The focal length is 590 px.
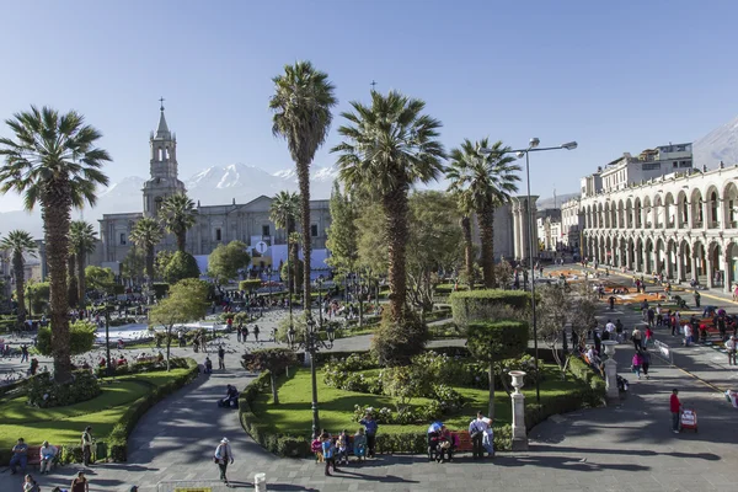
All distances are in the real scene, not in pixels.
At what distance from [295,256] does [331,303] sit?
7908mm

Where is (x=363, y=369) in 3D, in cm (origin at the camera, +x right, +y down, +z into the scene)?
(-22, 488, 2330)

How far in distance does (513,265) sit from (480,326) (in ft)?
190

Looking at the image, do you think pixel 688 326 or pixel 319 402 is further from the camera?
pixel 688 326

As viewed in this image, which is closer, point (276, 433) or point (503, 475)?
point (503, 475)

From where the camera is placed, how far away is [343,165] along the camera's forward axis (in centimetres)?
2262

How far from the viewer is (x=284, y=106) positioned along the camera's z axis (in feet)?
90.0

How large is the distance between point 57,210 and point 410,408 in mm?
15158

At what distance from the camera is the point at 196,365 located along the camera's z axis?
2605 centimetres

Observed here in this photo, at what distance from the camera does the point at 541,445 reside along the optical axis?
14.3 meters

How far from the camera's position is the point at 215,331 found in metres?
37.9

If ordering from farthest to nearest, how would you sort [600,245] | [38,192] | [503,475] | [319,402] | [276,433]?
[600,245] → [38,192] → [319,402] → [276,433] → [503,475]

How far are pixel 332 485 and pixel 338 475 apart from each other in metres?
0.58

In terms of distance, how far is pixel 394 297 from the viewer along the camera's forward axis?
849 inches

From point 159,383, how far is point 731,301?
3454 cm

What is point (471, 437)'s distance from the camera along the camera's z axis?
13.6 metres

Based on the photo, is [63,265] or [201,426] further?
[63,265]

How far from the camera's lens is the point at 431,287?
43.3 meters

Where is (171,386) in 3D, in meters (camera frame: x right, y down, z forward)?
(-7.37, 5.26, 22.06)

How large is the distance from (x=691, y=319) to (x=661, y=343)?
4654 millimetres

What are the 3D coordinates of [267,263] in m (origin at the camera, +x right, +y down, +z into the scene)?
(-12.92, 2.27, 75.19)

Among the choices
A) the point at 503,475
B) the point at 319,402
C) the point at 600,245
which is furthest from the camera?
the point at 600,245

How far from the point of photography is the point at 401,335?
2095 centimetres
